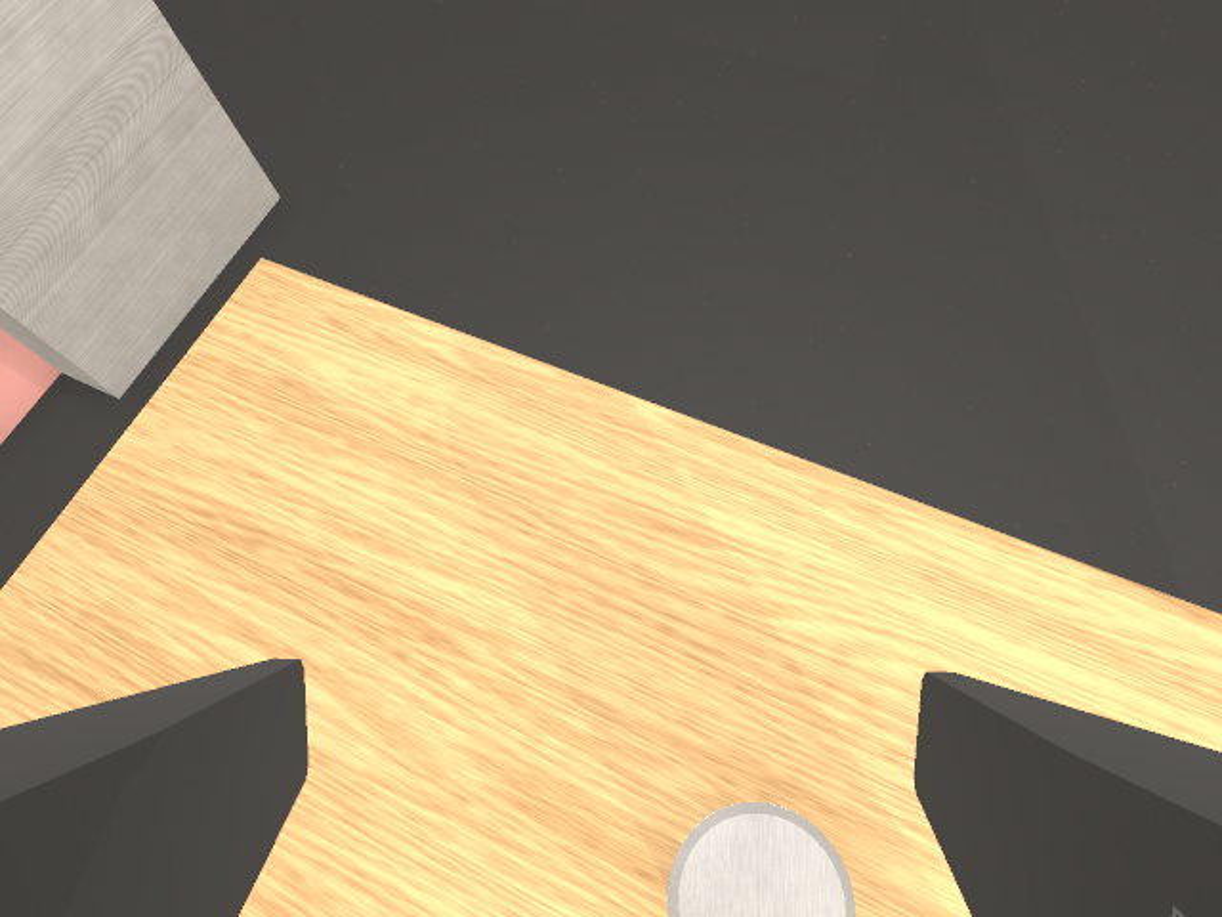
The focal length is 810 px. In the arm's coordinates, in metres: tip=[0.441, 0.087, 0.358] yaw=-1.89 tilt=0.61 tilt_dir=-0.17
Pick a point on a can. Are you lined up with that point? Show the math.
Can: pixel (758, 868)
Spot straight below the gripper: (676, 813)
Gap right in the picture ≈ 0.032 m
Gap up in the picture ≈ -0.021 m
Picture right, in the arm's axes = (cos(yaw), sin(yaw)) = (cos(-1.89), sin(-1.89)) = (-0.314, -0.949)
Picture up, in the arm's axes = (-sin(yaw), cos(yaw)) = (0.949, -0.314)
Move = gap right × picture right + gap up × picture up = 0.032 × (-0.314, -0.949) + (-0.021) × (0.949, -0.314) = (-0.030, -0.024) m
Target = tip + move = (0.441, 0.087) + (-0.030, -0.024) = (0.411, 0.063) m
Length of the move = √((-0.030)² + (-0.024)²) = 0.038 m
Lined up (within 0.02 m)? 0.038 ≥ 0.02, so no
